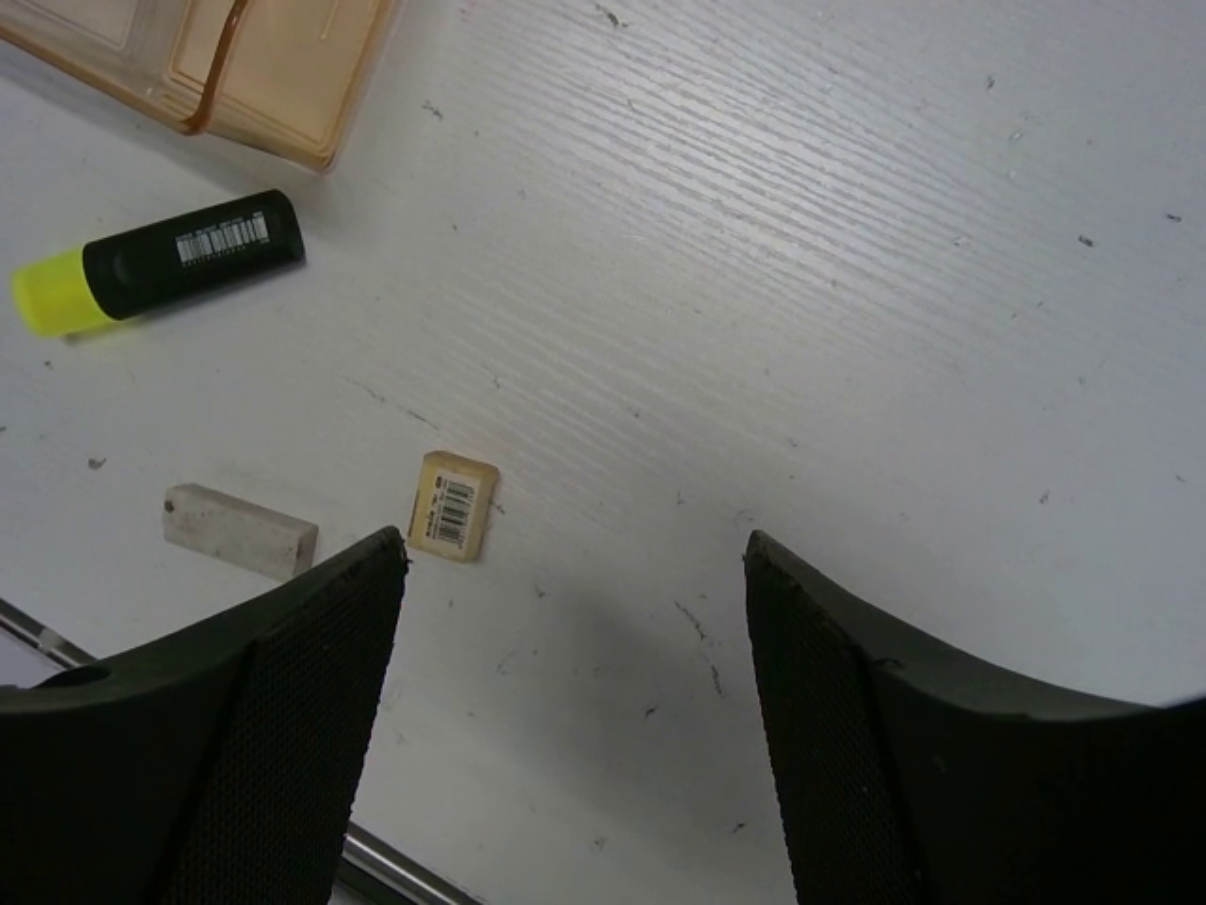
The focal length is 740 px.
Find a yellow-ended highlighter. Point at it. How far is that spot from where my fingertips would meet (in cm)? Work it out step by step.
Where the fingertips would meet: pixel (572, 546), depth ≈ 14.9 cm
Yellow-ended highlighter: pixel (127, 274), depth ≈ 24.7 cm
Ahead = object depth − fingertip depth = 24.7 − 14.9 = 9.8 cm
Right of the fingertips ≈ -15.5 cm
Down from the fingertips ≈ -8.1 cm
Distance = √(ahead² + right² + down²) = √(9.8² + (-15.5)² + (-8.1)²) = 20.0 cm
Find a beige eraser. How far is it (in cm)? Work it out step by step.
Position in the image: (449, 513)
Edges: (438, 553), (463, 459)
Size in the image = √((463 − 438)² + (553 − 459)²) = 97 px
True size ≈ 3.2 cm
Depth = focal length × true size / size in the image = 740 × 3.2 / 97 = 24.4 cm
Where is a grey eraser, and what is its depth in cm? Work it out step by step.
Position in the image: (257, 538)
Edges: (164, 507), (314, 557)
Size in the image = √((314 − 164)² + (557 − 507)²) = 158 px
True size ≈ 5.7 cm
Depth = focal length × true size / size in the image = 740 × 5.7 / 158 = 26.7 cm
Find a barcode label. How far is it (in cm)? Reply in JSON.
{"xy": [228, 236], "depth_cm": 24.0}
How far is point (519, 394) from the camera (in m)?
0.243
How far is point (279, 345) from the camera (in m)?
0.256
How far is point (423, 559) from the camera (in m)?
0.259
